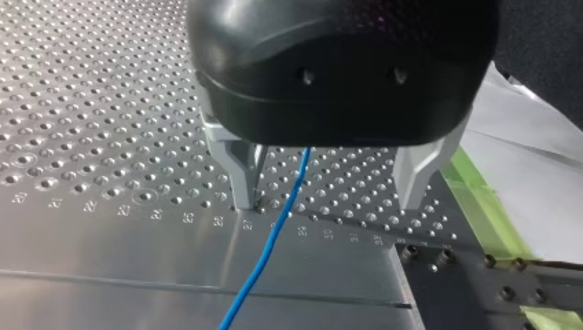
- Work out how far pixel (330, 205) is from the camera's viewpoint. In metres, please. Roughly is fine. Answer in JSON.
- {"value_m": 0.33}
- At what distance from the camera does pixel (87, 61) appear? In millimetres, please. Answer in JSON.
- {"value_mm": 392}
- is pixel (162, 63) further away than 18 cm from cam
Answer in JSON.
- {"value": true}
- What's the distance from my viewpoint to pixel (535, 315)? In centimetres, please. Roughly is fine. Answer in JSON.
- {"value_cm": 30}
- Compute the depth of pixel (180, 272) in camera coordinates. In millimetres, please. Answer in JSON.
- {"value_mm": 245}
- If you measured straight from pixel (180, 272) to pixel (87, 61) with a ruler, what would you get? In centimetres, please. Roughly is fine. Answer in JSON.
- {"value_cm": 26}
